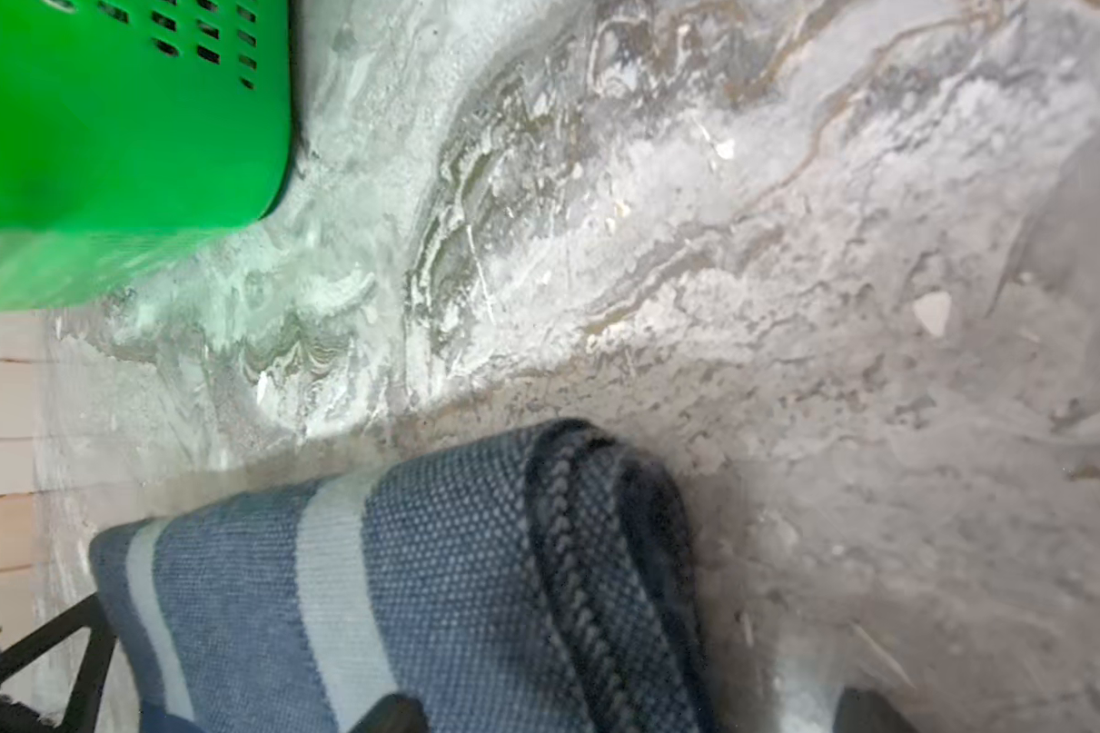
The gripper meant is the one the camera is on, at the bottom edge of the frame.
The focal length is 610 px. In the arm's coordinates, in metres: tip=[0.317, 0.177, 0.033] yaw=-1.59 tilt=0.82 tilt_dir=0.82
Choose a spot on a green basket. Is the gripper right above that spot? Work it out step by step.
Green basket: pixel (74, 31)
Spot straight below the gripper: (681, 704)
Gap right in the image ≈ -0.157 m
Gap up in the image ≈ 0.138 m
Image right, in the arm's axes = (cos(yaw), sin(yaw)) = (cos(-1.59), sin(-1.59)) = (-0.019, -1.000)
Image up, in the arm's axes = (-sin(yaw), cos(yaw)) = (1.000, -0.019)
Move = gap right × image right + gap up × image up = -0.157 × (-0.019, -1.000) + 0.138 × (1.000, -0.019) = (0.141, 0.154) m
New position = tip + move = (0.317, 0.177) + (0.141, 0.154) = (0.458, 0.331) m
Length of the move = √(0.141² + 0.154²) = 0.209 m
Lined up (within 0.02 m)? 0.209 ≥ 0.02, so no
